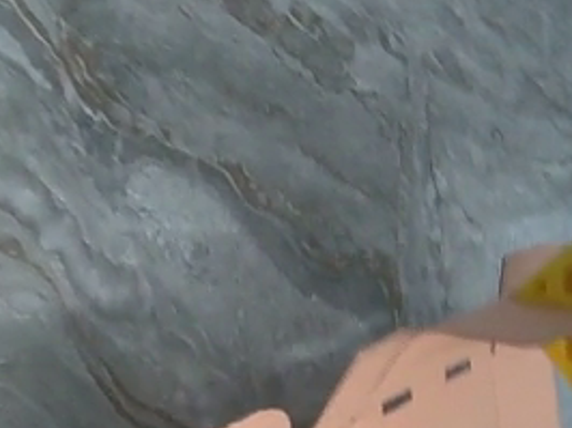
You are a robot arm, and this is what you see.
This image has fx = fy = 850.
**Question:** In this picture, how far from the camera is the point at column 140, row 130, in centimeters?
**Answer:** 32.5 centimeters.

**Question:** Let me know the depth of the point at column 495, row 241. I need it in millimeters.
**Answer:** 511 millimeters.

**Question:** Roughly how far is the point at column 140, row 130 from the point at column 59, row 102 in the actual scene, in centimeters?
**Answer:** 3.8 centimeters.

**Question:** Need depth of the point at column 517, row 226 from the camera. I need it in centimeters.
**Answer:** 53.8 centimeters.

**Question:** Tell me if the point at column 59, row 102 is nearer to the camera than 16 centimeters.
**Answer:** Nope.

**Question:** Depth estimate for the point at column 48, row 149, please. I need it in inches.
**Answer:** 11.3 inches.

